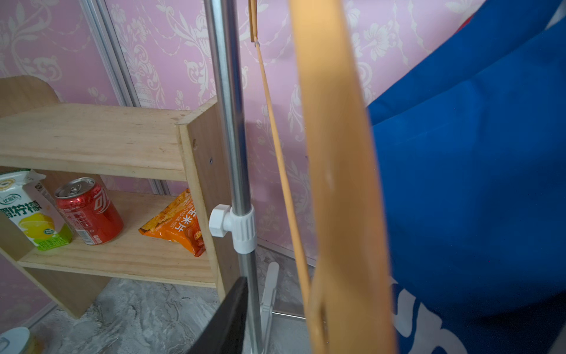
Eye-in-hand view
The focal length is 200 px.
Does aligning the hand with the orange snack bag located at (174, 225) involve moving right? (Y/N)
N

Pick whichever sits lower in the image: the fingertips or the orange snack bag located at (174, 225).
The fingertips

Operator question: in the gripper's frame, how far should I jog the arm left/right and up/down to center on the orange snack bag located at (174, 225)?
21.2 centimeters left, 16.4 centimeters down

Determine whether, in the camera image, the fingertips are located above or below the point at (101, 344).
Above

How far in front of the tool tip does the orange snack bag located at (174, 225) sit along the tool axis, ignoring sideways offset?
Roughly 23.4 centimeters

